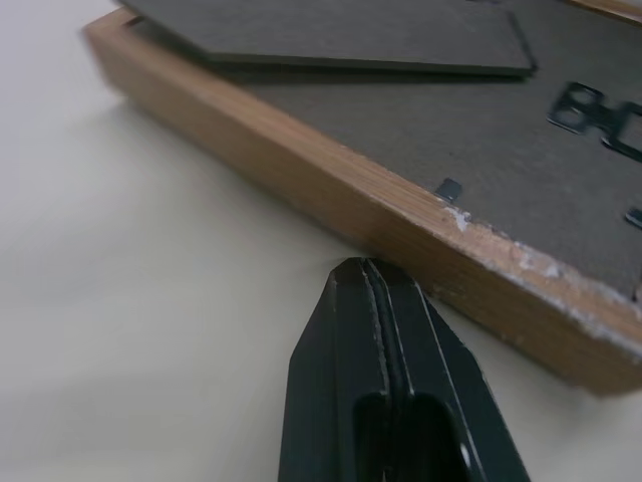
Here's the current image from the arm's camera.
farther object (the surface at x=502, y=308 | the surface at x=240, y=181) - The surface at x=240, y=181.
range to the surface at x=242, y=291 - 10.0 cm.
viewer distance to the surface at x=189, y=24 - 9.3 cm.
the surface at x=395, y=118 depth estimate - 10.4 cm.
depth at the surface at x=196, y=115 - 10.0 cm.
the surface at x=307, y=49 depth value - 10.1 cm.
